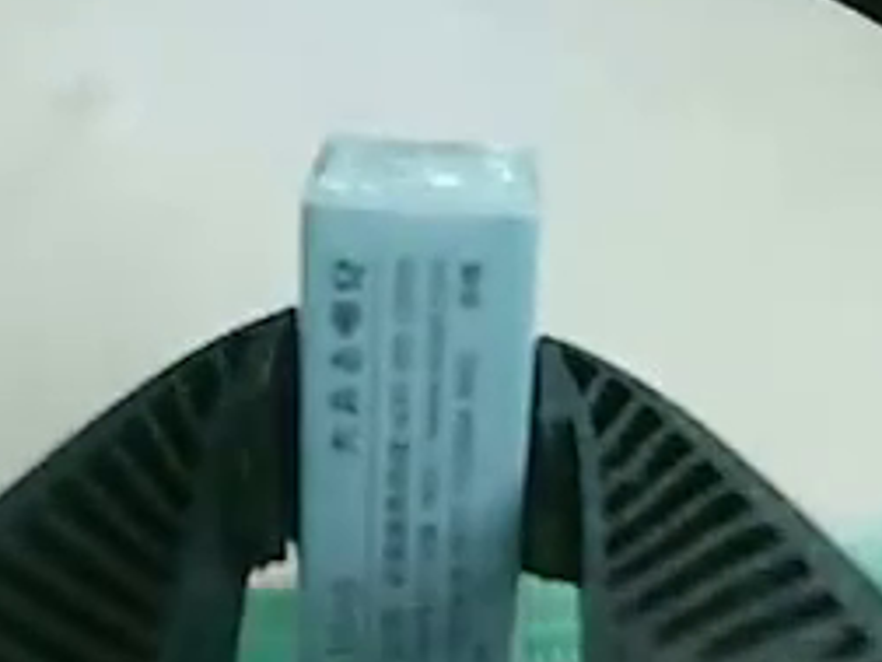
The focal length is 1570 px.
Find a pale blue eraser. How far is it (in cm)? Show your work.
Location: (411, 625)
Endpoints: (298, 542), (519, 547)
Apparent size = sqrt((519 - 298)^2 + (547 - 542)^2) = 221 px
Actual size: about 1.7 cm
Distance from the camera = focal length * actual size / apparent size = 1570 * 1.7 / 221 = 12.1 cm
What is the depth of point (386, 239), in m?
0.12
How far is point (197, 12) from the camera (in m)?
0.52
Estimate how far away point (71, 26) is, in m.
0.50
